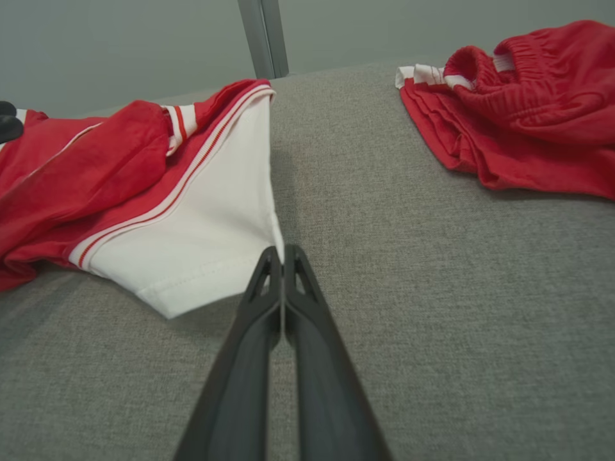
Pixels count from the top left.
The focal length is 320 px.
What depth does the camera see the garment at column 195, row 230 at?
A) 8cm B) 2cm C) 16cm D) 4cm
C)
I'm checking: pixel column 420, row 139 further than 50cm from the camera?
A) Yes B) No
B)
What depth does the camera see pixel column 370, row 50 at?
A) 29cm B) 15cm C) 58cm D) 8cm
C)
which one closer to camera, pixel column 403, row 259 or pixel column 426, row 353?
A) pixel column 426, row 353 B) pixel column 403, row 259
A)
